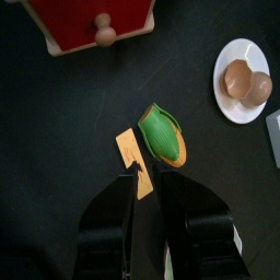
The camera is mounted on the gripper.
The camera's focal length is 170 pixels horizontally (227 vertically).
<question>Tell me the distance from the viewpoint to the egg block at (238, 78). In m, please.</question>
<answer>0.280 m from the camera.</answer>
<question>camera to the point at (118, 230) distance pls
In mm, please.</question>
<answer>The depth is 70 mm.</answer>
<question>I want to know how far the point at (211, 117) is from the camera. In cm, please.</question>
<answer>Approximately 29.4 cm.</answer>
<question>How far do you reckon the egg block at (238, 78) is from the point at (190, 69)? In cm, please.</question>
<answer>My estimate is 7.8 cm.</answer>
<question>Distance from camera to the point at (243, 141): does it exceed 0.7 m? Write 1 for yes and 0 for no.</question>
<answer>0</answer>
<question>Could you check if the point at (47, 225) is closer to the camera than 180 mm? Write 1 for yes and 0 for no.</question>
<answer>0</answer>
